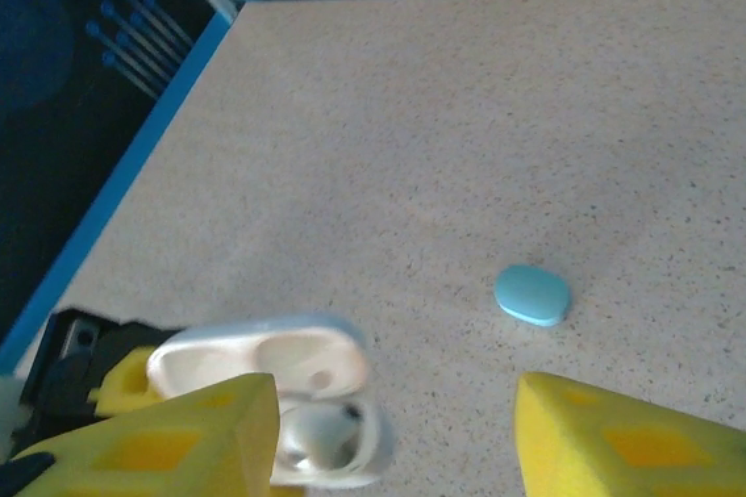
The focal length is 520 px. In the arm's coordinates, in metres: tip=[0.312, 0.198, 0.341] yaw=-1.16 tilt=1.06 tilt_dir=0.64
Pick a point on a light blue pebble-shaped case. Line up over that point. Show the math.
Light blue pebble-shaped case: at (530, 293)
Going straight down, the gripper lands at: (577, 491)
Gap right in the picture: about -0.008 m
Gap up in the picture: about 0.135 m
Picture right, in the arm's axes = (cos(yaw), sin(yaw)) = (cos(-1.16), sin(-1.16)) = (0.399, -0.917)
Picture up, in the arm's axes = (-sin(yaw), cos(yaw)) = (0.917, 0.399)
Move = gap right * picture right + gap up * picture up = -0.008 * (0.399, -0.917) + 0.135 * (0.917, 0.399) = (0.121, 0.061) m
Target = tip + move = (0.312, 0.198) + (0.121, 0.061) = (0.433, 0.259) m
Distance to move = sqrt(0.121^2 + 0.061^2) = 0.136 m
Lined up before the move (within 0.02 m)? 0.136 >= 0.02, so no
